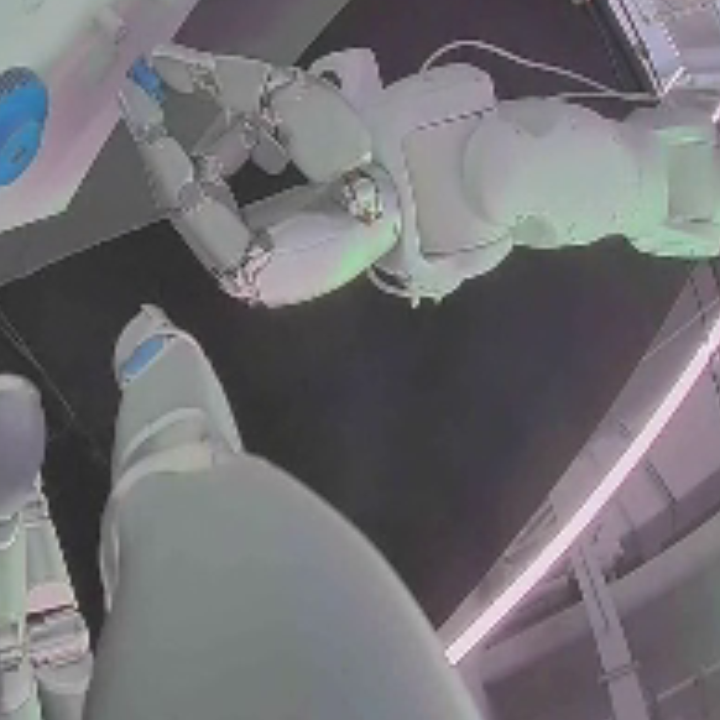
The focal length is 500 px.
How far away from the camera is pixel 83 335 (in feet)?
2.717

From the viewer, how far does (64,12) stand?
20.4 centimetres

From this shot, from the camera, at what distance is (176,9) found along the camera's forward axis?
306 millimetres

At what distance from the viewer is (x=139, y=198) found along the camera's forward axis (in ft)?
1.787

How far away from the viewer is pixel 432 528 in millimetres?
1165

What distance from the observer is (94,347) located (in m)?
0.843

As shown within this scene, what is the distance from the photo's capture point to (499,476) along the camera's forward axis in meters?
1.152

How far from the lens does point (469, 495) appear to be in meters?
1.156

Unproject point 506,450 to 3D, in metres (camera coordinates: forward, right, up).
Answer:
(1.131, 0.329, -0.145)

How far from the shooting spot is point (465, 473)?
1130 millimetres
